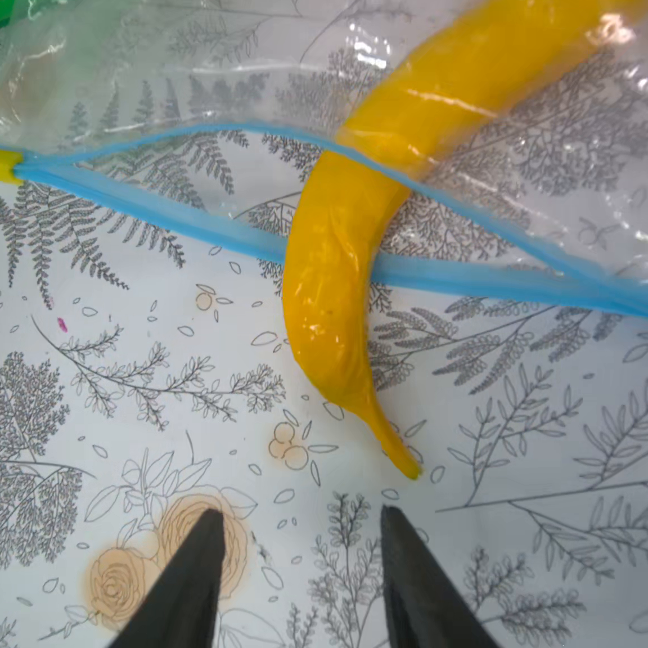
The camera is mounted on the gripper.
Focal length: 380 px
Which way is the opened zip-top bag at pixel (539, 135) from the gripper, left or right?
Right.
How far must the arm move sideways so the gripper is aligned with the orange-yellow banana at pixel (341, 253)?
Right: 16 mm.
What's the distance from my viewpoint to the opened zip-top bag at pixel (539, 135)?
142 mm.
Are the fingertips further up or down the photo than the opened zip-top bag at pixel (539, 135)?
Down.
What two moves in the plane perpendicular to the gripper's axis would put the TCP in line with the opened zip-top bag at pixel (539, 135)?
Right: 90 mm and up: 80 mm.
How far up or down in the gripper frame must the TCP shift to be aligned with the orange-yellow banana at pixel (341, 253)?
Up: 45 mm.
